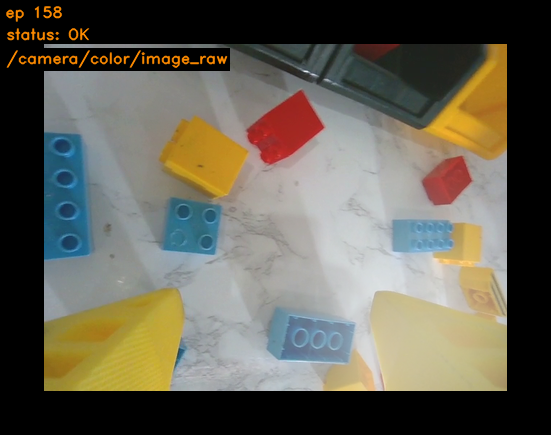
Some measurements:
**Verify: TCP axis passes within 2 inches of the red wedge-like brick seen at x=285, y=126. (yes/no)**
Yes

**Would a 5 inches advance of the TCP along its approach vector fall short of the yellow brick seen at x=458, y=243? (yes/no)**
Yes

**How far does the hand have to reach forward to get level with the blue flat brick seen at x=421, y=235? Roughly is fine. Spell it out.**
Six inches

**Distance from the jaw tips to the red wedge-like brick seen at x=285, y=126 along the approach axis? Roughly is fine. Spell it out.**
Five inches

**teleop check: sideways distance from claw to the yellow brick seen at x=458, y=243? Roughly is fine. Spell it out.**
Right seven inches

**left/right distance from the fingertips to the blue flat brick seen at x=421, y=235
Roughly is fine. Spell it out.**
Right five inches

